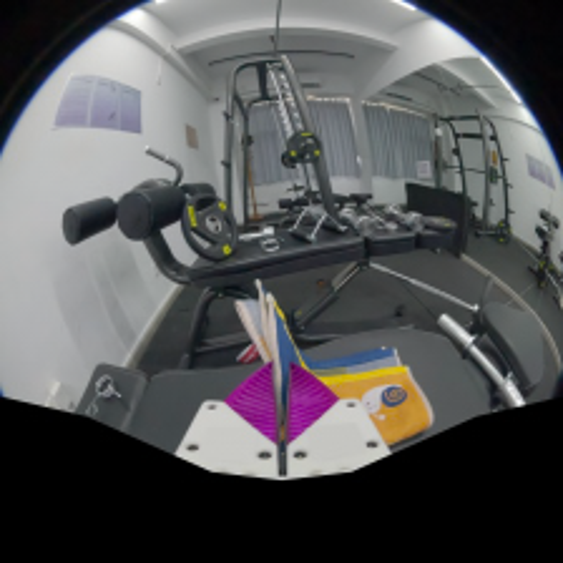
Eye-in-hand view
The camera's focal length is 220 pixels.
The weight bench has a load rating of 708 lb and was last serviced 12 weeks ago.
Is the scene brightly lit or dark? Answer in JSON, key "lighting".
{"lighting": "brightly lit"}
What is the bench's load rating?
The bench's load rating is 708 lb.
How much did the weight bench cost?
I can't tell the weight bench's price from a photo.
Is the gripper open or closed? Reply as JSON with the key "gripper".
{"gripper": "closed"}
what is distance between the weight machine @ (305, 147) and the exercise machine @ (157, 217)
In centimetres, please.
approximately 166.9 cm
